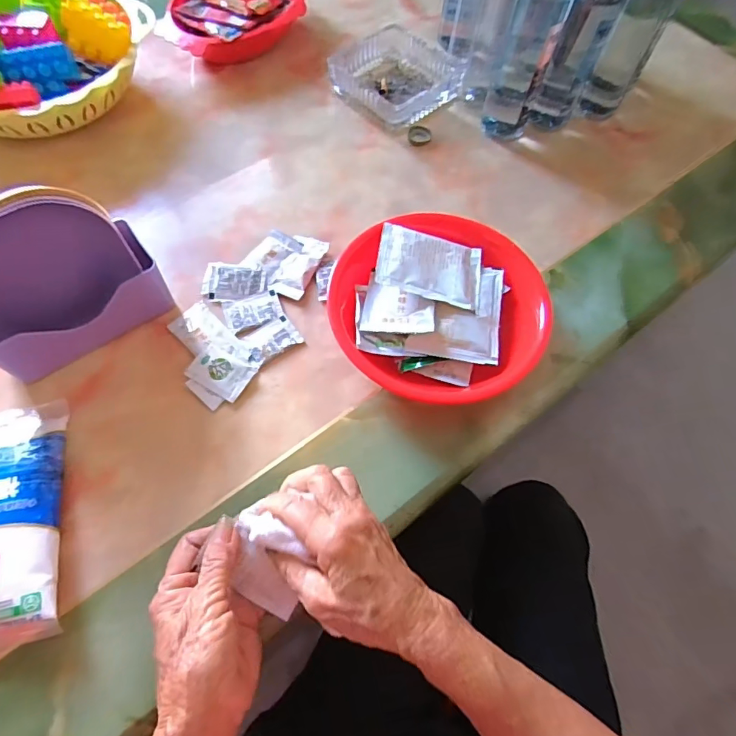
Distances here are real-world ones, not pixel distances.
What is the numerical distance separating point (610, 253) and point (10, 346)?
553 mm

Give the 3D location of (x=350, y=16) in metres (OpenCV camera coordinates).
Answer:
(-0.024, -0.484, 0.663)

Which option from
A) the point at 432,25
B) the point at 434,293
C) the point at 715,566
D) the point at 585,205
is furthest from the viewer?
the point at 715,566

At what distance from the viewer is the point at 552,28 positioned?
1.544 feet

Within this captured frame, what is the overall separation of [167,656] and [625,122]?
0.737 m

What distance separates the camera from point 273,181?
1.708 feet

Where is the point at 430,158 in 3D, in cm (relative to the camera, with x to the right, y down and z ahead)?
(7.1, -24.0, 55.2)

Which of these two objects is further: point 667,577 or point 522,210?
point 667,577

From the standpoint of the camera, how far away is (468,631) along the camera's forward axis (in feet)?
0.958

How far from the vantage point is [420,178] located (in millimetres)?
537

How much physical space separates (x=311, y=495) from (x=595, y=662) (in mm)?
311

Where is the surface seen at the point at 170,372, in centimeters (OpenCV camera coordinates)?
(-17.1, 0.4, 41.5)

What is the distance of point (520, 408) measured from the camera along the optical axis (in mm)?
422

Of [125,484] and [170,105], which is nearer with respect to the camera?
[125,484]

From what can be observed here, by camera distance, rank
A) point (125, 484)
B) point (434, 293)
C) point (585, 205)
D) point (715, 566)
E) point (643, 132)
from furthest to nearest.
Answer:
point (715, 566) → point (643, 132) → point (585, 205) → point (434, 293) → point (125, 484)

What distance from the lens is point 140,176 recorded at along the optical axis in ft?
1.700

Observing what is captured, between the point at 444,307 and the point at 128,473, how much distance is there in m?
0.291

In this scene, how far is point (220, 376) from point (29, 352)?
14.6 cm

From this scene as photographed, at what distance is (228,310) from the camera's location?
445 millimetres

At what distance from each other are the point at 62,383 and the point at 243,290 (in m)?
0.171

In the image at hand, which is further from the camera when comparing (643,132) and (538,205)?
(643,132)

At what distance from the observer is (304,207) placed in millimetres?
513

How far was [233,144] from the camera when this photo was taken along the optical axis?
547 millimetres
